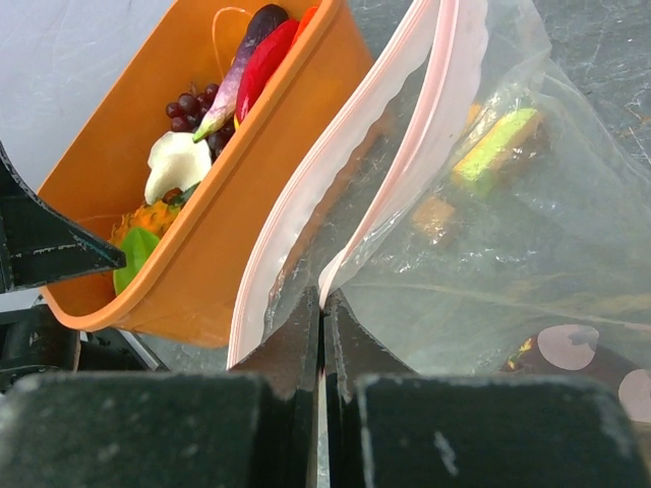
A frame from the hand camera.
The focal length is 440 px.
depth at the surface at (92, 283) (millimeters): 447
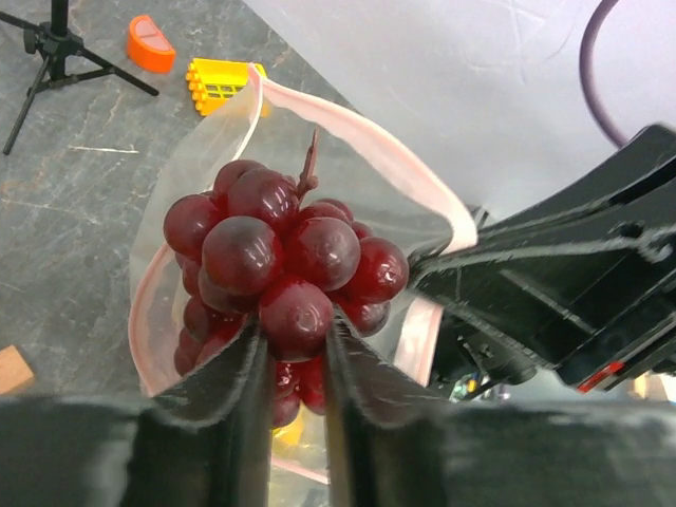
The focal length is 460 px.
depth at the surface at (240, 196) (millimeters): 139
